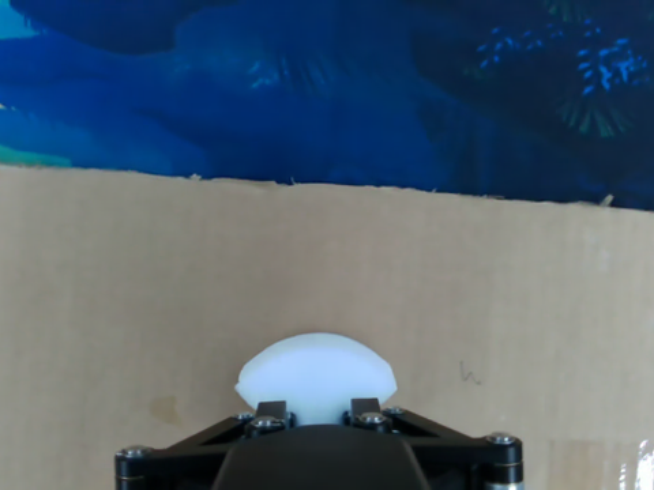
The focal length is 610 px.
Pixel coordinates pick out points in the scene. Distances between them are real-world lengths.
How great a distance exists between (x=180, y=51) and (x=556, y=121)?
17.7 cm

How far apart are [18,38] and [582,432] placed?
1.034 ft

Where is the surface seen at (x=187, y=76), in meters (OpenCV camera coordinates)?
(-0.064, -0.077, 0.285)

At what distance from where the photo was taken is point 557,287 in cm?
28.4

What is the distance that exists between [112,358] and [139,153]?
0.094 metres

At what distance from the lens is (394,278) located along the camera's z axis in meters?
0.282

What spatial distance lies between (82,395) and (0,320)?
0.050 meters

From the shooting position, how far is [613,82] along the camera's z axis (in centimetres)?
28.9

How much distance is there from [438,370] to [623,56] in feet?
0.557

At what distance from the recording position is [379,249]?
282 mm

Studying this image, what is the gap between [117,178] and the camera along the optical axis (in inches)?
11.06

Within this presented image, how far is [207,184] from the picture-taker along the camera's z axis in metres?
0.282

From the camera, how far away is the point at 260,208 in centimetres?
28.2

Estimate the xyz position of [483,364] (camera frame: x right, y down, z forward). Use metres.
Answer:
(0.072, 0.055, 0.282)

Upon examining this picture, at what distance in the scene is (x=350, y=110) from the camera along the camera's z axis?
28.6cm

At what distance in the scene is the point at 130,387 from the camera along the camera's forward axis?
0.277 meters

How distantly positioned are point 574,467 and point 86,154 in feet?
0.871

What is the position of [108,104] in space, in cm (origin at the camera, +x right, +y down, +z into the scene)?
(-10.0, -6.5, 28.3)
